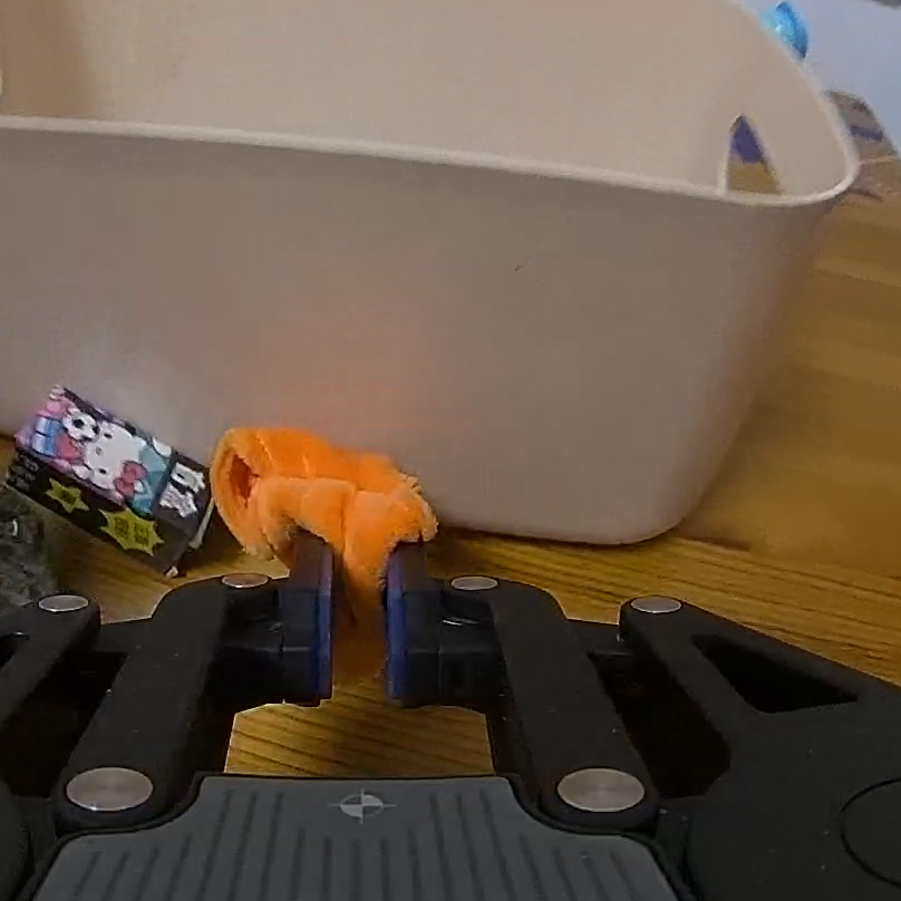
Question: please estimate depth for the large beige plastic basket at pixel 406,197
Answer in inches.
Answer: The large beige plastic basket at pixel 406,197 sits about 6.0 in away.

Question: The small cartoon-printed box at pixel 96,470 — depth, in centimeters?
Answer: Its depth is about 19.7 cm.

